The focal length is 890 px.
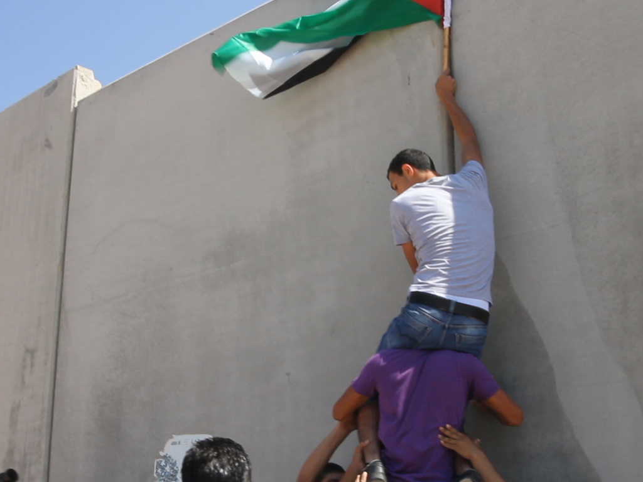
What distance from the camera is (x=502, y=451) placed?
153 inches

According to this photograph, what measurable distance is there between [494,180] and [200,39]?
2623mm

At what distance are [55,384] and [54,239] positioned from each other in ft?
3.59

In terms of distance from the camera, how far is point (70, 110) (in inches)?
269

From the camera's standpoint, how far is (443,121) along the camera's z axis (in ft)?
14.6

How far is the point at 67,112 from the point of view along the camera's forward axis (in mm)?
6869

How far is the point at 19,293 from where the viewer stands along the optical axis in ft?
22.0

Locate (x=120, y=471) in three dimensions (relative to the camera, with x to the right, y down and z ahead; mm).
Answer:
(-1252, 1436, 5540)

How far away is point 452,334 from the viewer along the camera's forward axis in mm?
3696

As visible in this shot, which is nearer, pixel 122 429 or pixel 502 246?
pixel 502 246

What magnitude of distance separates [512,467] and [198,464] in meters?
1.88

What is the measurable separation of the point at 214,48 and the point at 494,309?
281 centimetres

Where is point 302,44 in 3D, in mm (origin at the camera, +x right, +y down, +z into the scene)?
(-109, -1124, 5088)

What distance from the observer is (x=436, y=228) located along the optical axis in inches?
152

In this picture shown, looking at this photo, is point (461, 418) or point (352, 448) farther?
point (352, 448)

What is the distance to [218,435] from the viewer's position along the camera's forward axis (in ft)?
16.4

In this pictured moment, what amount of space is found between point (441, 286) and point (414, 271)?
35cm

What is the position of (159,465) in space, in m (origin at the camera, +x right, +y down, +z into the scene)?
(-0.97, 1.35, 5.34)

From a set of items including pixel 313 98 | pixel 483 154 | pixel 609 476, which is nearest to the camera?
pixel 609 476

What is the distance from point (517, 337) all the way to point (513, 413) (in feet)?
1.28

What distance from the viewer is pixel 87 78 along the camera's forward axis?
7.00m

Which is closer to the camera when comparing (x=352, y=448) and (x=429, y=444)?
(x=429, y=444)

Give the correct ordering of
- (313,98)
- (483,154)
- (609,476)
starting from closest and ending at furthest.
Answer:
(609,476) < (483,154) < (313,98)
